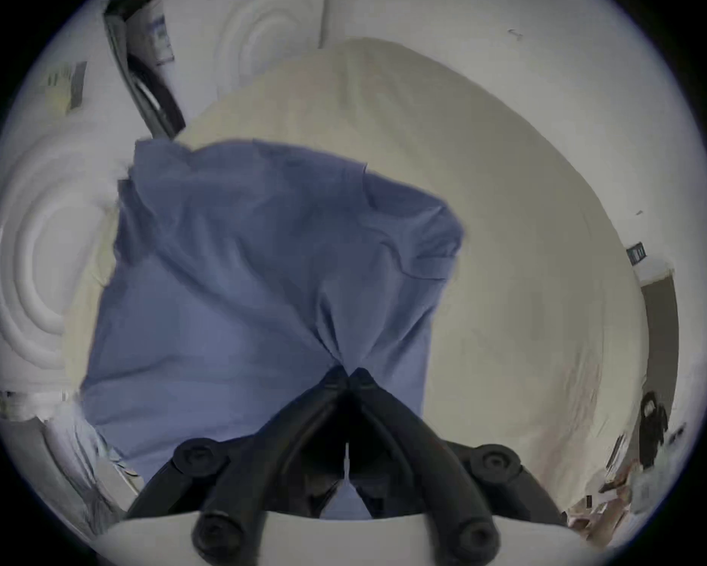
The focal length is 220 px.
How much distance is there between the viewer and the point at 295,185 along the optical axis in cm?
21.3

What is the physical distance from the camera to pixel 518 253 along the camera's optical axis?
24.5 cm

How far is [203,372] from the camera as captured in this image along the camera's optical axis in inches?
6.86

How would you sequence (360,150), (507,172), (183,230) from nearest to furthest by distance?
(183,230), (360,150), (507,172)

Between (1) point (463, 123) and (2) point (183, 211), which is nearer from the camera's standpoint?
(2) point (183, 211)

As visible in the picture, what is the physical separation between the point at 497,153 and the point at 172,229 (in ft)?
1.811

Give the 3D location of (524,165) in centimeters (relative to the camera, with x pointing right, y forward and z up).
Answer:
(38.5, 33.4, 26.2)

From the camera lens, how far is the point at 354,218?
0.210 metres

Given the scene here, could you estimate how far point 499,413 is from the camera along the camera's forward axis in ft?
0.605

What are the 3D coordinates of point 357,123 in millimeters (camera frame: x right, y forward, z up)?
(6, 266, 241)

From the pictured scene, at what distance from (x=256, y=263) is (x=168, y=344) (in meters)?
0.137

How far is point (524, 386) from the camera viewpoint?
0.195 m

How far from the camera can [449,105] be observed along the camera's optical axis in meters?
0.354

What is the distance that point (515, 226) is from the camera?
0.259m

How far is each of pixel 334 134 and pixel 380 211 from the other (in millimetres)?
147

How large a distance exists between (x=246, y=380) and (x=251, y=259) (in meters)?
0.120

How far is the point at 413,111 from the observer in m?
0.307

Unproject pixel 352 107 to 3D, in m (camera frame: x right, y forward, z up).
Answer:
(0.000, 0.280, 0.291)

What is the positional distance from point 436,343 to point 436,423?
85 millimetres

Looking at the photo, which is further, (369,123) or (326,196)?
(369,123)

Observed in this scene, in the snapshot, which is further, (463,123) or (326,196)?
(463,123)

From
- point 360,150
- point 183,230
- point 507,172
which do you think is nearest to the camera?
point 183,230

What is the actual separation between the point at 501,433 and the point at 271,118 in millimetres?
537
